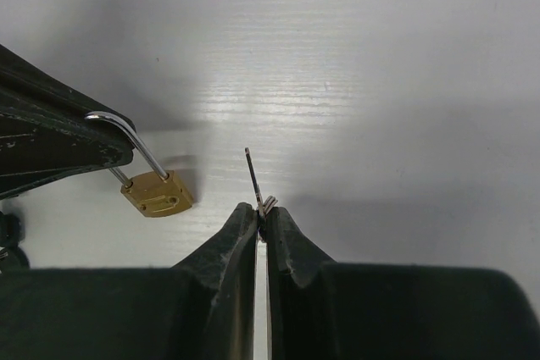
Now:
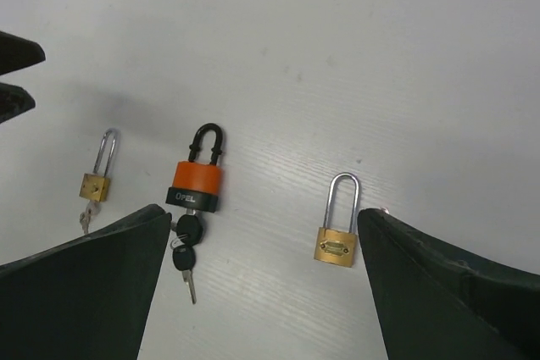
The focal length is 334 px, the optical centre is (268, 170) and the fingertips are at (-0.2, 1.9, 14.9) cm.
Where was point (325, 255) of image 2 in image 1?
[152, 213]
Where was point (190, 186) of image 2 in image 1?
out of view
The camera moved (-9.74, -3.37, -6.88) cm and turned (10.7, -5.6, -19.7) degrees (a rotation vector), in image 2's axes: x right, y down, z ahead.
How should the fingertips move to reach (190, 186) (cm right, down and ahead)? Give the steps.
In image 1: out of view, so can't triangulate
Depth by eye ≈ 30.0 cm
Right of the camera = (x - centre x) * depth / focal length = (190 - 268) * 30.0 / 334 = -7.0 cm
Down from the camera = (y - centre y) * depth / focal length = (186 - 170) * 30.0 / 334 = 1.4 cm
Offset = (right, down, depth) - fingertips = (-7.0, 1.4, 30.0) - (-0.2, 1.9, 14.9) = (-6.8, -0.5, 15.1) cm
If I closed now, would that point be between the fingertips? no
